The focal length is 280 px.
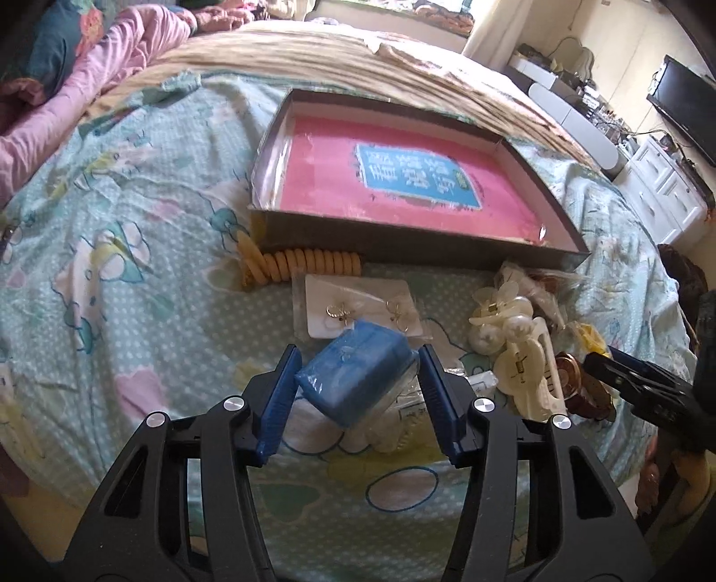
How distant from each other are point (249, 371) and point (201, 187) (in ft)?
0.518

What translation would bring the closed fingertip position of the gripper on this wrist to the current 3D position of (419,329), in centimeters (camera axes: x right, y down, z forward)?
(3.6, -1.0, 2.2)

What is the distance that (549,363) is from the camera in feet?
0.474

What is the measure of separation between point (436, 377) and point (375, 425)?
0.153 feet

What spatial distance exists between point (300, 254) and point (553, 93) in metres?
2.390

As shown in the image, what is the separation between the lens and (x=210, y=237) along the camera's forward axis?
16.6cm

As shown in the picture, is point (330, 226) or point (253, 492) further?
point (330, 226)

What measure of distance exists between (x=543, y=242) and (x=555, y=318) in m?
0.121

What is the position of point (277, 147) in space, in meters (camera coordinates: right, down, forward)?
(-0.072, -0.125, 0.220)

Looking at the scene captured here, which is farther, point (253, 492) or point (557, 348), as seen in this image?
point (557, 348)

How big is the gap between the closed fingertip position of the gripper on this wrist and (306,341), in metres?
0.027

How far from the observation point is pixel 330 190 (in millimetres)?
214

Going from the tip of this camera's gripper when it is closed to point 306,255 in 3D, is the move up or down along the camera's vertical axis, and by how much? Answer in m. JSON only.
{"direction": "up", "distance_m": 0.053}

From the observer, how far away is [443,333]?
0.165m

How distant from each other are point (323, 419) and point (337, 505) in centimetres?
4.7

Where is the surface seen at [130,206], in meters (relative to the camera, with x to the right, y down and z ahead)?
(-0.193, -0.068, 0.168)

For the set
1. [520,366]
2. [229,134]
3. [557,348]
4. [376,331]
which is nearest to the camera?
[376,331]

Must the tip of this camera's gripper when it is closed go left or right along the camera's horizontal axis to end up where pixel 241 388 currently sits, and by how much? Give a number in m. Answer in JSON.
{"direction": "left", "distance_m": 0.058}

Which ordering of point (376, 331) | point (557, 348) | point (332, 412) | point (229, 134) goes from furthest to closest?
point (229, 134) → point (557, 348) → point (376, 331) → point (332, 412)

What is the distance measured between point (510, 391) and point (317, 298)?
13.2cm

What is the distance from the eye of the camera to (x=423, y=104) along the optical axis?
0.416 m

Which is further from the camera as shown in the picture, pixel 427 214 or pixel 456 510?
pixel 427 214

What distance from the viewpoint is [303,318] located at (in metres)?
0.144

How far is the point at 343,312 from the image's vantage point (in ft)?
0.472

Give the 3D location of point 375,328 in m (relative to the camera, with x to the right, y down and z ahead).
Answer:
(0.007, 0.018, 0.113)

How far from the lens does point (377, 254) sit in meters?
0.173

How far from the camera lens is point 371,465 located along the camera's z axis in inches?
4.49
